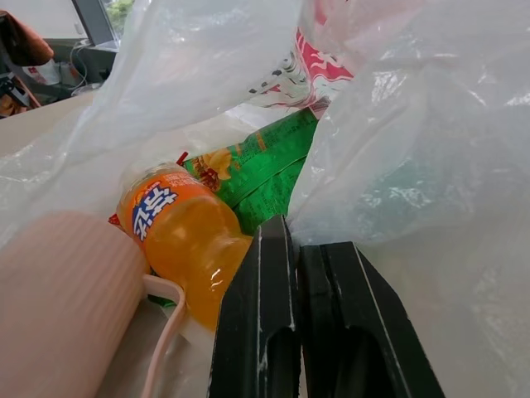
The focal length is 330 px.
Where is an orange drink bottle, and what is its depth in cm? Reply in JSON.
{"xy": [186, 240], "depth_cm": 15.8}
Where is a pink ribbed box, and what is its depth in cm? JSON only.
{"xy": [67, 299], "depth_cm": 14.6}
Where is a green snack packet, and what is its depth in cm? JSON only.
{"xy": [265, 170], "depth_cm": 18.3}
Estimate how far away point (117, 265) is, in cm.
16.5
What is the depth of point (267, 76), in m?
0.170
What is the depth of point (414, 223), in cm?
7.7
